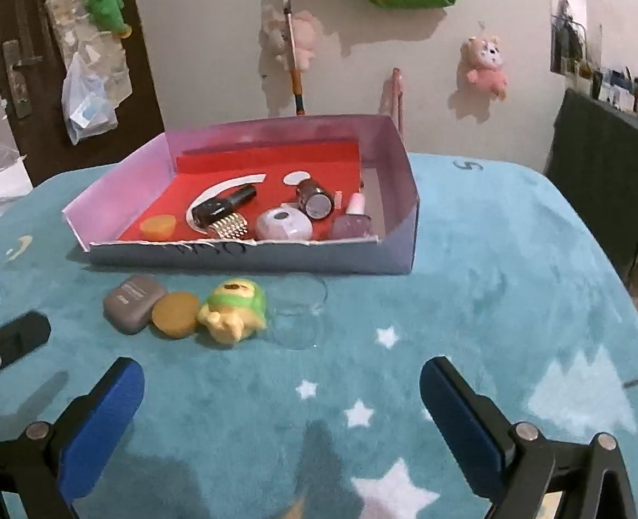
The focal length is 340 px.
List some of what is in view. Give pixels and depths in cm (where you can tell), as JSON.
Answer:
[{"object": "open cardboard box", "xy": [395, 180]}, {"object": "clear glass", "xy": [299, 317]}, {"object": "teal star-print table cover", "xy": [527, 267], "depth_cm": 25.2}]

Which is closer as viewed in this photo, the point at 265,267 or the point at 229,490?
the point at 229,490

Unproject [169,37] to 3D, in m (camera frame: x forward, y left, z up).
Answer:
(1.110, 0.612, 0.968)

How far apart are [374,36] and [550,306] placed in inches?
47.79

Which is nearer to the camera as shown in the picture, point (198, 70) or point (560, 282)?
point (560, 282)

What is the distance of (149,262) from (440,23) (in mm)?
1301

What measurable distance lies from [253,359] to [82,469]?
5.87 inches

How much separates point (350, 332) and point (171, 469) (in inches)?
5.51

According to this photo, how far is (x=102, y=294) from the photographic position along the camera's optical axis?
256 mm

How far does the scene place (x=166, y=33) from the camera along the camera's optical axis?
3.599 feet

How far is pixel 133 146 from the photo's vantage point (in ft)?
3.902

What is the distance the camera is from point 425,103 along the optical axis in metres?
1.200

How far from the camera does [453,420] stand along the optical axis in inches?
3.38

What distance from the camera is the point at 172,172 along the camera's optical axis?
0.436 m

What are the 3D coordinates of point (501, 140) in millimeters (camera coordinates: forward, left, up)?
(1232, -801, 506)

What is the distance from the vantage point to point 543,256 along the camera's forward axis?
0.858 ft

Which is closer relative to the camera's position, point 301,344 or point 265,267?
point 301,344

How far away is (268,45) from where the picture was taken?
1.121 m
